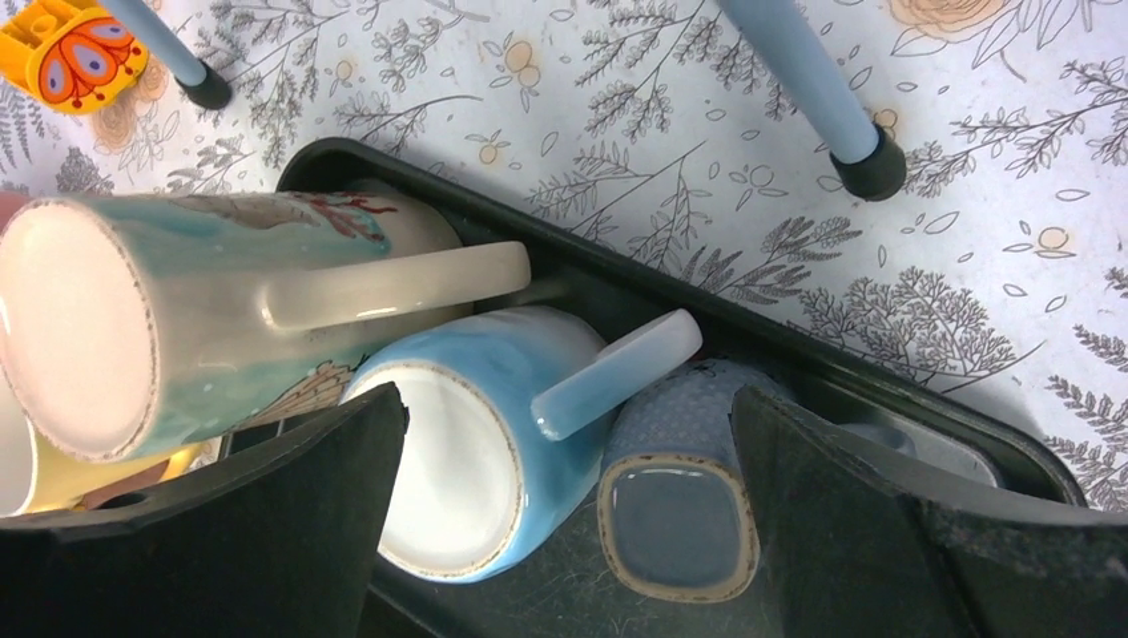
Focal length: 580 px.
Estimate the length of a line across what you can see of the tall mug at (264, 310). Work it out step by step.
Actual span ~ 7.1 cm
Edges: (262, 195), (267, 413)
Span in the image = sqrt((267 - 262)**2 + (413 - 195)**2) = 218 px
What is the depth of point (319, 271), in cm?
17.7
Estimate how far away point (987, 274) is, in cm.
19.3
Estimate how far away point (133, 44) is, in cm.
31.2
